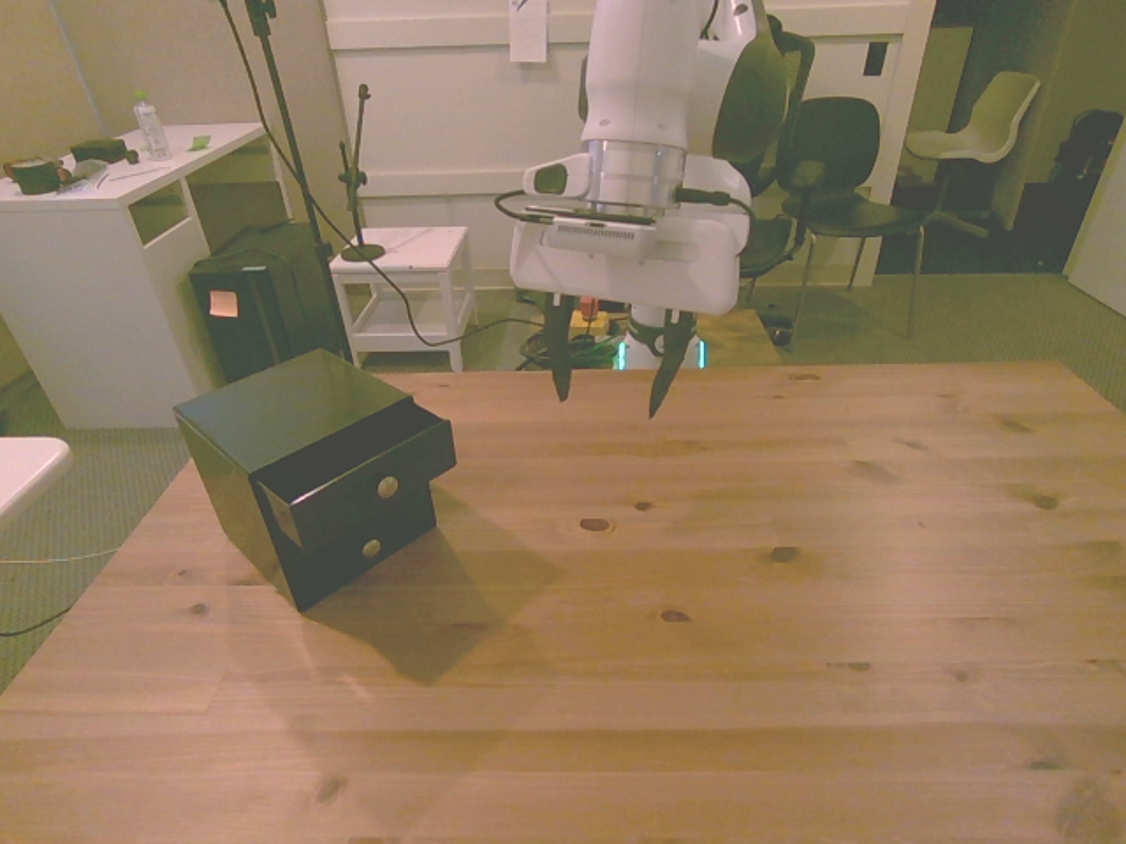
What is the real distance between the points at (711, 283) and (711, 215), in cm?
5.5
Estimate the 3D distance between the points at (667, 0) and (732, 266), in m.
0.197
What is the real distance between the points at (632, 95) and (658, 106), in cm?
2.2
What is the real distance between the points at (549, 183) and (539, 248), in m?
0.058
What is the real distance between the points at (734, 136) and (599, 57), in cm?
14.6
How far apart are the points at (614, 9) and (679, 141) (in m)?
0.105
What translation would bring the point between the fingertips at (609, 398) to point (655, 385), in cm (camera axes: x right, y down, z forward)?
3.8, -1.0, -3.3
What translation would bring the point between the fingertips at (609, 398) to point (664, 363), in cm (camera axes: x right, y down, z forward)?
4.5, -2.9, -4.2
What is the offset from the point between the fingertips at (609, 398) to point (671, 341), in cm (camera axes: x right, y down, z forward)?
5.0, -4.7, -5.0
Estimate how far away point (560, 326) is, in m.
0.624
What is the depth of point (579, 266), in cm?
59.4
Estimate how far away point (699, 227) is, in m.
0.545
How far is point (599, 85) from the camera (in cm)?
52.7
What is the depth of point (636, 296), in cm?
58.1
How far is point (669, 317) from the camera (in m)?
0.582
